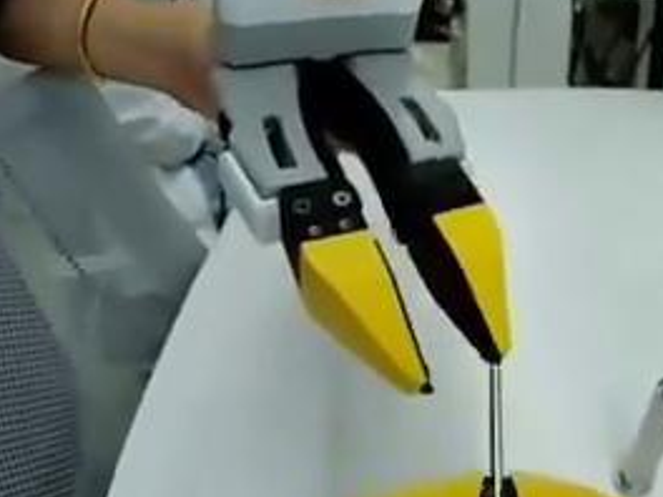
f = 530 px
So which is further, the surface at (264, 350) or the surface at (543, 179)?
The surface at (543, 179) is further.

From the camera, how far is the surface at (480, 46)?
Depth: 192.8 centimeters.

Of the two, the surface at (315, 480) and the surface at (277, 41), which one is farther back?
The surface at (315, 480) sits farther back.

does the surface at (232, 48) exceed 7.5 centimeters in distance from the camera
Yes

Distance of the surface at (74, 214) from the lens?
I'd estimate 30.1 centimeters.

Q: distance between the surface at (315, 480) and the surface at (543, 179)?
Somewhere around 27.7 centimeters.

